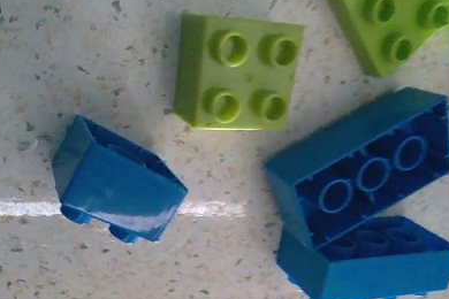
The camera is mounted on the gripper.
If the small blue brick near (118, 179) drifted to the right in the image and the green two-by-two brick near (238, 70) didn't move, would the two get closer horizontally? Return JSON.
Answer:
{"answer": "yes"}
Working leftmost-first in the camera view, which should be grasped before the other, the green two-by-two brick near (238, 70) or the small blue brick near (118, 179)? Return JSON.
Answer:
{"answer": "the small blue brick"}
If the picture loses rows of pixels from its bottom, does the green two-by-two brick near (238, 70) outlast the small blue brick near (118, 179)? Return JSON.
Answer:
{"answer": "yes"}
